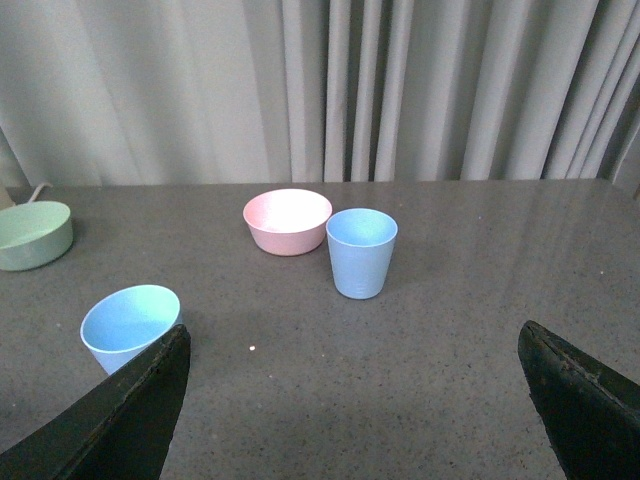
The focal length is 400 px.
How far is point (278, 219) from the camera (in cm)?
59.4
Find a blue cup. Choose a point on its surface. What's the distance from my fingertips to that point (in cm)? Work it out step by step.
Where the fingertips would meet: at (351, 334), depth ≈ 10.0 cm
Blue cup: at (361, 234), depth ≈ 47.2 cm
Ahead = object depth - fingertip depth = 47.2 - 10.0 = 37.2 cm
Right of the fingertips ≈ 4.1 cm
Down from the fingertips ≈ -3.5 cm
Distance = √(ahead² + right² + down²) = √(37.2² + 4.1² + (-3.5)²) = 37.6 cm
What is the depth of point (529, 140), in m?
0.675
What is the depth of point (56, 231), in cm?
52.0
